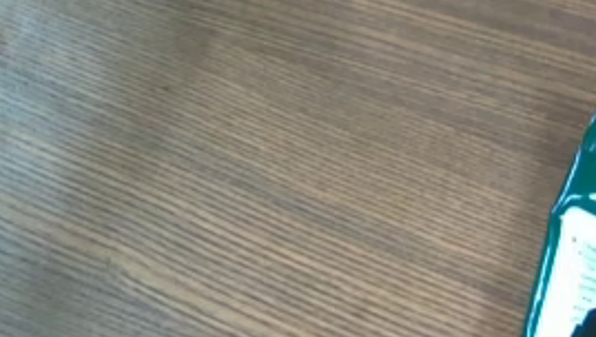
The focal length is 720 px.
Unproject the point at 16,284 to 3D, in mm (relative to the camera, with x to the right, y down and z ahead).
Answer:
(-101, 42, 252)

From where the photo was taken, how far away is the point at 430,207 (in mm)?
266

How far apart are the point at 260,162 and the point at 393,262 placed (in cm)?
5.8

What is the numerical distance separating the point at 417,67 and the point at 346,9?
0.112 ft

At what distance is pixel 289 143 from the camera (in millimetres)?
266

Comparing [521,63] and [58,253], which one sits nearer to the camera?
[58,253]

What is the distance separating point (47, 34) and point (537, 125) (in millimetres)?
186

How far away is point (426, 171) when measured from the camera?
0.879ft

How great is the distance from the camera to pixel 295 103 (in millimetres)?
268

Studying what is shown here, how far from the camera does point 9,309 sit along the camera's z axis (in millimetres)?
250

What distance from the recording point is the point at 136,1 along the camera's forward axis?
0.27 meters

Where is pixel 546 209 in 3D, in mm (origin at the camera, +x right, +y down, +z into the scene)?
(86, 14, 269)

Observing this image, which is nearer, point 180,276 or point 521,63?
point 180,276

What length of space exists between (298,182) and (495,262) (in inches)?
2.87

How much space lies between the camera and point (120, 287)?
0.25 m

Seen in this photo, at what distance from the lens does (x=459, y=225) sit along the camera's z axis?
0.872 ft

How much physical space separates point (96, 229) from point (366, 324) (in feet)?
0.33

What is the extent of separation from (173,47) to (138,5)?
0.074 ft

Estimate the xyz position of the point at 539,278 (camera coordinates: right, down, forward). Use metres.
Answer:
(0.079, 0.036, 0.256)

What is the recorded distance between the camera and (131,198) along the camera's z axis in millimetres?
259
